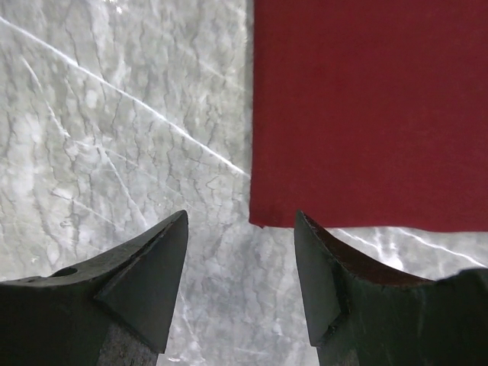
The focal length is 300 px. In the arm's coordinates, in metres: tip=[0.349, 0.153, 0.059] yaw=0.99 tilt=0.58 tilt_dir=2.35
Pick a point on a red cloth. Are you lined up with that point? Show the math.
Red cloth: at (370, 122)
Where the gripper would land: (232, 187)
Error right in the image ≈ 0.085 m
Error up in the image ≈ 0.042 m
Image right, in the arm's axes = (cos(yaw), sin(yaw)) = (cos(0.99), sin(0.99)) = (0.549, 0.836)
Image up, in the arm's axes = (-sin(yaw), cos(yaw)) = (-0.836, 0.549)
Move = error right × image right + error up × image up = 0.085 × (0.549, 0.836) + 0.042 × (-0.836, 0.549) = (0.012, 0.094) m
Target = tip + move = (0.349, 0.153) + (0.012, 0.094) = (0.361, 0.247) m
Length of the move = √(0.012² + 0.094²) = 0.095 m
Lined up (within 0.02 m)? 0.095 ≥ 0.02, so no
